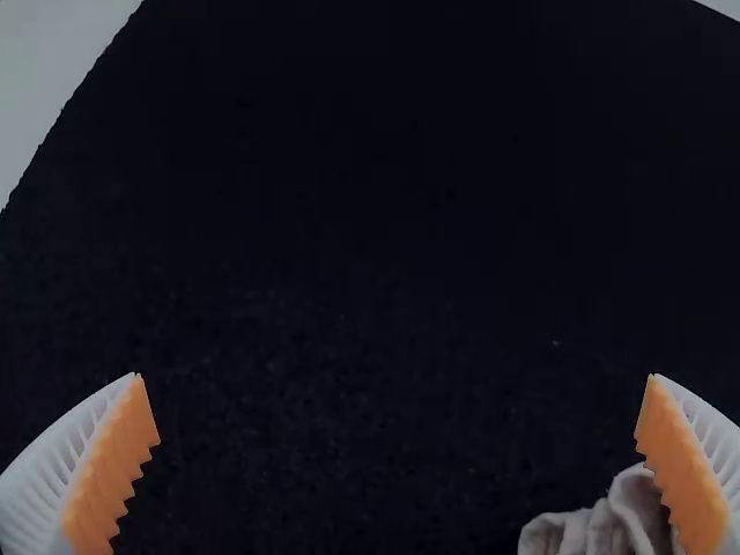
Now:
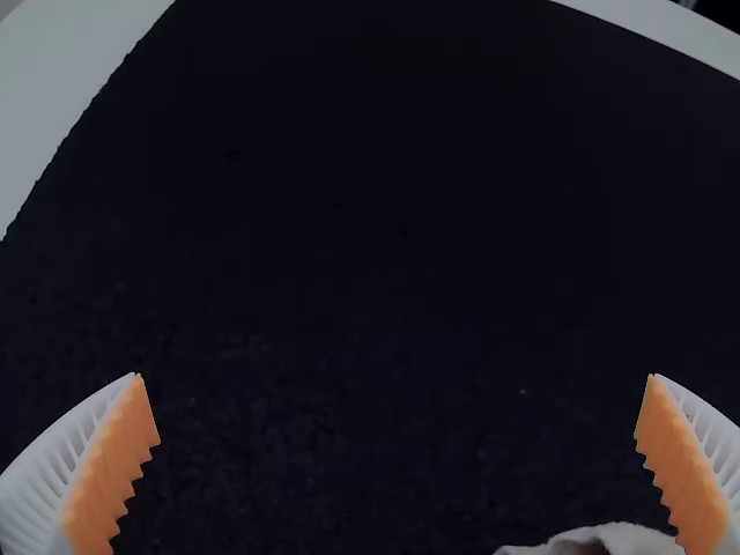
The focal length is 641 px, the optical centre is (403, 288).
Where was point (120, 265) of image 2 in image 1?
[127, 224]
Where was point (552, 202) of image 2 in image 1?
[573, 150]
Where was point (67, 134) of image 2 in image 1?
[71, 96]
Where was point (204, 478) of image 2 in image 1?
[219, 444]
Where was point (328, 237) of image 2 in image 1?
[345, 187]
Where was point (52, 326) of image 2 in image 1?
[56, 292]
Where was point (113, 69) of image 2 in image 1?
[117, 32]
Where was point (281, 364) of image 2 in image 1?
[299, 320]
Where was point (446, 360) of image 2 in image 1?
[473, 311]
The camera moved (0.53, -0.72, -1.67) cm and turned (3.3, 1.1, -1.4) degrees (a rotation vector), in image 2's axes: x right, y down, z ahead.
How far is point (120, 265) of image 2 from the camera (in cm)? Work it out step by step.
In image 1: (127, 224)
Lens distortion: too large to triangulate
Depth by eye ≈ 32.9 cm
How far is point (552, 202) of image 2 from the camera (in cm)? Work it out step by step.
In image 1: (573, 150)
Lens distortion: too large to triangulate
Depth by eye ≈ 44.4 cm
